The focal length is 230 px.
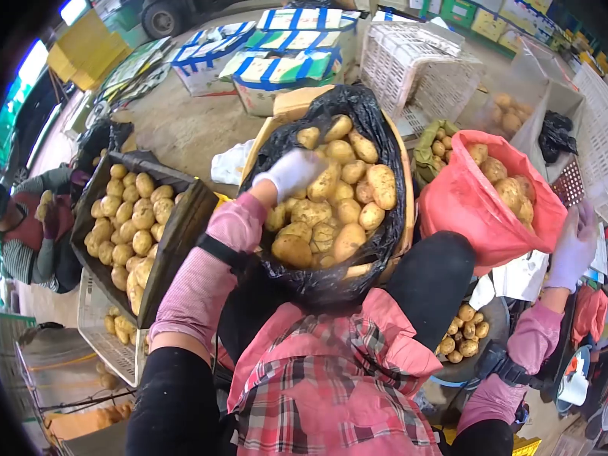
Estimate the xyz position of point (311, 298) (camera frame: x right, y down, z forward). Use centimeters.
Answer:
(1.4, 15.8, 50.9)

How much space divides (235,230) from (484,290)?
2.537 feet

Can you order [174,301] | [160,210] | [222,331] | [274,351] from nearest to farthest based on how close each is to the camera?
[174,301] < [274,351] < [222,331] < [160,210]

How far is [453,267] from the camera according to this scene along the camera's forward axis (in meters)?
0.319

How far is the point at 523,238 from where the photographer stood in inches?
10.68

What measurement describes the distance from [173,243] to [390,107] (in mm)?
803

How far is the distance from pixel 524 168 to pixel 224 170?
105.5cm

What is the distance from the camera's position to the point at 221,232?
0.313 metres

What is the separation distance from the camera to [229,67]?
773 millimetres

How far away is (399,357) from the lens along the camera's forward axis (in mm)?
331

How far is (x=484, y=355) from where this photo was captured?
0.239 meters

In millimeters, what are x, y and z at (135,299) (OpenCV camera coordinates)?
(-426, 164, 447)

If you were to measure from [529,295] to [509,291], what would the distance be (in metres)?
0.088

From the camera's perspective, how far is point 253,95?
2.833 ft

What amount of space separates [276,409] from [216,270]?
0.614 ft

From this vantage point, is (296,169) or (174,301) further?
(296,169)

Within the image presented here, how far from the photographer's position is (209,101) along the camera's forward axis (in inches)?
46.21

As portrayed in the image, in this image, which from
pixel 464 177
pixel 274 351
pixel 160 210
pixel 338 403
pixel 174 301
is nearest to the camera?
pixel 338 403

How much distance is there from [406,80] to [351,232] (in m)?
0.495

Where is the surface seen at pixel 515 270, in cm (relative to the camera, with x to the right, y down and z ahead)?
(74.3, 13.6, 56.0)

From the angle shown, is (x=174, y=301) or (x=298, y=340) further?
(x=298, y=340)

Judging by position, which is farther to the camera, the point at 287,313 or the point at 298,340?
the point at 287,313

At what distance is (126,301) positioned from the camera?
18.82 inches
